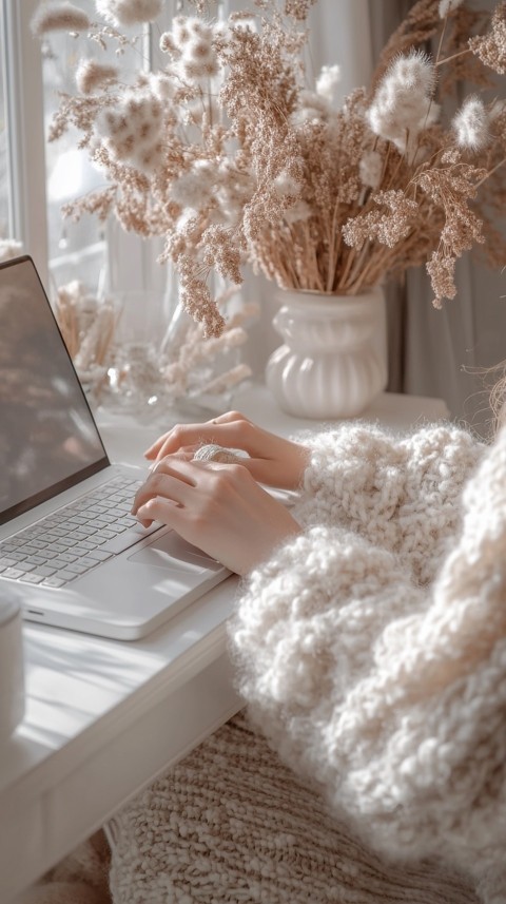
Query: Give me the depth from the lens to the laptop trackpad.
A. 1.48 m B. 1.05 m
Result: A.
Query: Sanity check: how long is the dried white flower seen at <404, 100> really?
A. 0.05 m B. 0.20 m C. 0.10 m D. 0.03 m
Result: C.
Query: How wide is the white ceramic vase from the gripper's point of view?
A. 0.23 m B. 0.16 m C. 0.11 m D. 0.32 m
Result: B.
